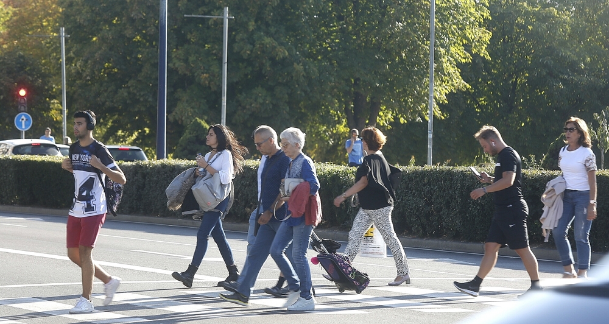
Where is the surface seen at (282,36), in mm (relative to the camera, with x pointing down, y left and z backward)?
(-5030, 889, -66125)

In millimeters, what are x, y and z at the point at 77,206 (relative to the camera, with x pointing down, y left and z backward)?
(388, 2001, -14547)

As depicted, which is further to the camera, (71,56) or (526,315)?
(71,56)

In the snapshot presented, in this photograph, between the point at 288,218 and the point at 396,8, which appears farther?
the point at 396,8

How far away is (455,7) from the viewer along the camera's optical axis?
251ft

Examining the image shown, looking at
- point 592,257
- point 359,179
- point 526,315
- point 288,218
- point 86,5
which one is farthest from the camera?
point 86,5

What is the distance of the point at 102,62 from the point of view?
67437mm

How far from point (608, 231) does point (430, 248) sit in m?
3.86

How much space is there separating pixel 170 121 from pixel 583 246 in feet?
167

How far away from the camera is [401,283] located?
1833 cm

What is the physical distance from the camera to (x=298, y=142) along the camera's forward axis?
15086 millimetres

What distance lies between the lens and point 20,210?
44750mm

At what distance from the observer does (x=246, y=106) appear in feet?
218

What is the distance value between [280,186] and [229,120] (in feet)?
176

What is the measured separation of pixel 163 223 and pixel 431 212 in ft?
33.6

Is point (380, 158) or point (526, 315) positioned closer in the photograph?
point (526, 315)

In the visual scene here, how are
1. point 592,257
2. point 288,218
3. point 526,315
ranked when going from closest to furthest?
point 526,315
point 288,218
point 592,257

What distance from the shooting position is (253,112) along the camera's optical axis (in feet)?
223

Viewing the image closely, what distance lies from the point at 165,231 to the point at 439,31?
136ft

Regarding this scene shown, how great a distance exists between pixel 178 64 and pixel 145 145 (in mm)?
12746

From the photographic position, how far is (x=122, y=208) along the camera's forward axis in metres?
41.0

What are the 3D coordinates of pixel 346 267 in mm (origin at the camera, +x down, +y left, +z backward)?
(1035, -408, -16187)

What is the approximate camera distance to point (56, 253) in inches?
941
